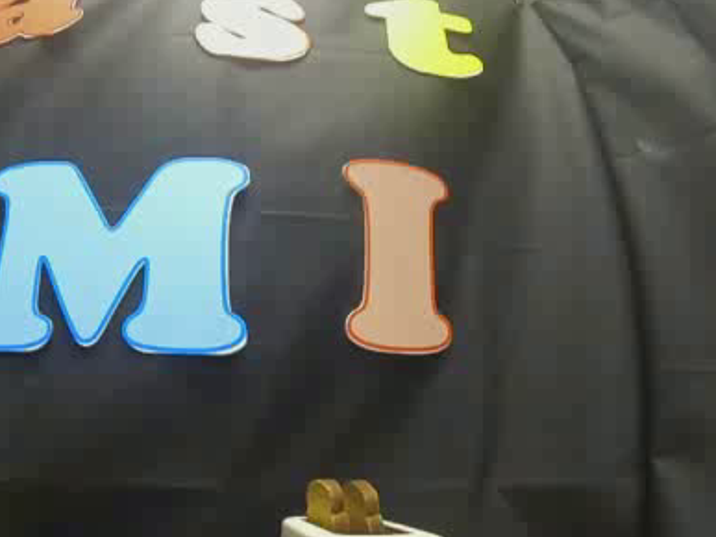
**For this image, determine the depth of pixel column 679, row 526. Reply in plain English.**
Along the camera's viewing axis, pixel column 679, row 526 is 439 millimeters out.

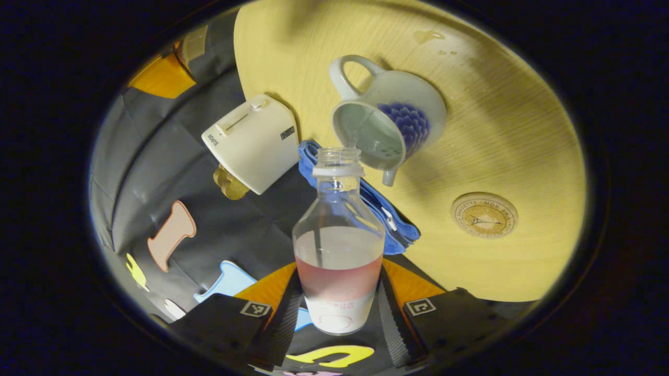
**For this image, determine the depth of pixel column 413, row 191. Reply in plain English.**
Along the camera's viewing axis, pixel column 413, row 191 is 239 millimeters out.

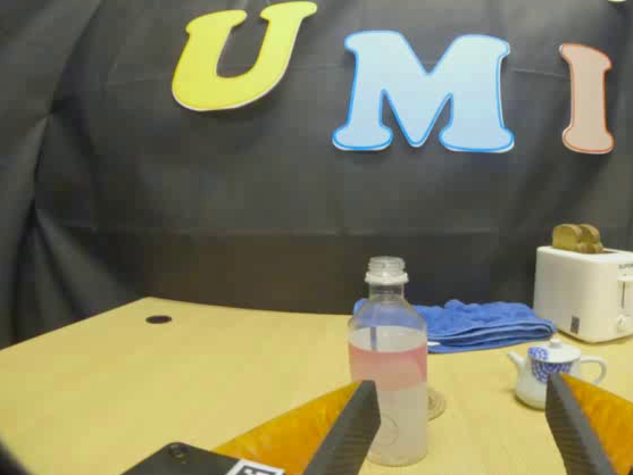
**For this image, determine the depth of pixel column 630, row 69. Reply in plain English.**
Along the camera's viewing axis, pixel column 630, row 69 is 528 millimeters out.

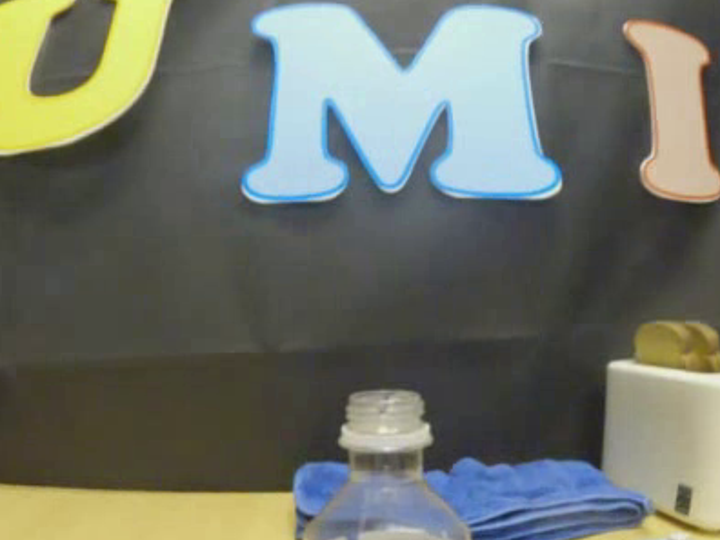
**For this image, determine the depth of pixel column 455, row 379. Reply in plain English.**
Along the camera's viewing axis, pixel column 455, row 379 is 615 millimeters out.

